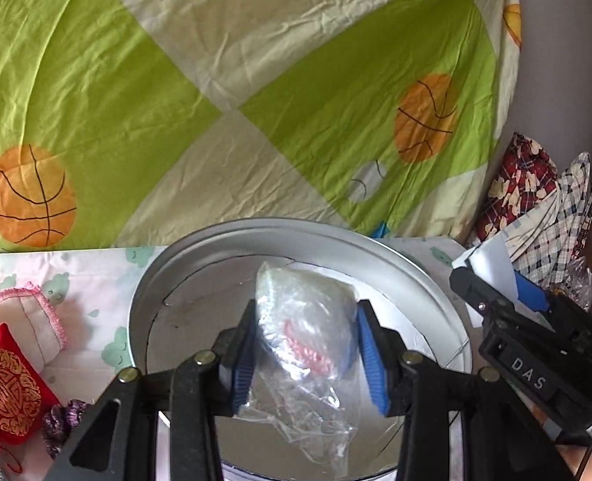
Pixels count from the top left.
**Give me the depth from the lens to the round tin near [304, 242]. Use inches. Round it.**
The estimated depth of the round tin near [304, 242] from the camera is 13 in.

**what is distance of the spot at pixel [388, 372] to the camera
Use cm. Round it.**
The spot at pixel [388, 372] sits 7 cm from the camera.

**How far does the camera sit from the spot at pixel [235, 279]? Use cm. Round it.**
The range from the camera to the spot at pixel [235, 279] is 28 cm.

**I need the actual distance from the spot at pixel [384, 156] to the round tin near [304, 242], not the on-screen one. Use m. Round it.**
The segment joining the spot at pixel [384, 156] and the round tin near [304, 242] has a length of 0.18 m.

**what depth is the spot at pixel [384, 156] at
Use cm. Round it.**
The depth of the spot at pixel [384, 156] is 36 cm.

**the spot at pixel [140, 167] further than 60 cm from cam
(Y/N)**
N

